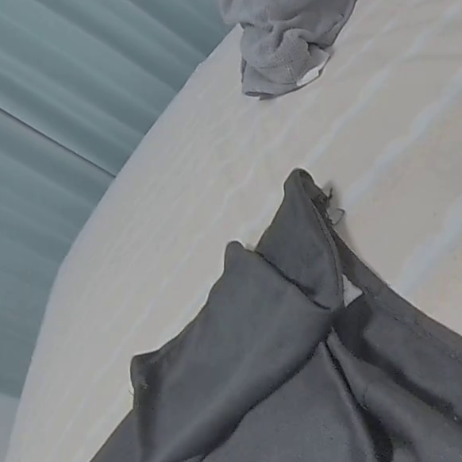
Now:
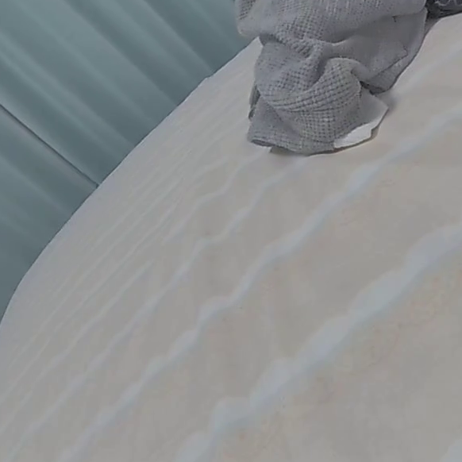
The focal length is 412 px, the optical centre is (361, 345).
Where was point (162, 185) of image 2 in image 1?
[181, 148]
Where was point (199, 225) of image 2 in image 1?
[217, 158]
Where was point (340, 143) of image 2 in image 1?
[300, 82]
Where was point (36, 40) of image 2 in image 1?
[40, 54]
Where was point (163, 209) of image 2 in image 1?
[187, 160]
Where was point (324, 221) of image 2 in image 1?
[292, 126]
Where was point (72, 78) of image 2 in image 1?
[78, 84]
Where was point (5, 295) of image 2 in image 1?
[43, 291]
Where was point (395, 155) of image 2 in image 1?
[330, 81]
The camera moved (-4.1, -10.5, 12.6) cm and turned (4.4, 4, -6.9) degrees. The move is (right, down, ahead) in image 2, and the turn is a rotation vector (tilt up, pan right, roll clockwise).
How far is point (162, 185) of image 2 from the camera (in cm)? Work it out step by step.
Same point in image 1: (181, 148)
Lens distortion: too large to triangulate
Depth by eye ≈ 47.7 cm
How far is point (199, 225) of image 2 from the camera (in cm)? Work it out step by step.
Same point in image 1: (217, 158)
Lens distortion: too large to triangulate
Depth by eye ≈ 30.6 cm
